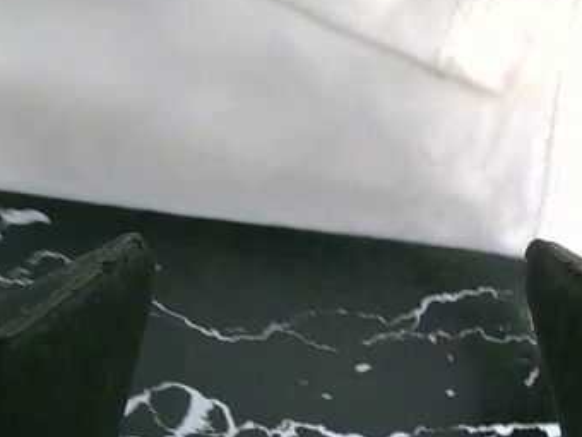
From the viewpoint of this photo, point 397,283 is 19.4 cm away.
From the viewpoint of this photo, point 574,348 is 11.9 cm away.
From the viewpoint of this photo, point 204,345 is 20.3 cm away.
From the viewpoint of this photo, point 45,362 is 9.8 cm away.
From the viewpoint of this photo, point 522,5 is 15.2 cm away.
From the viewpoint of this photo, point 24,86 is 16.6 cm away.
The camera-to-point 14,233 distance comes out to 18.7 cm.
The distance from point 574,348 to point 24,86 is 13.7 cm.
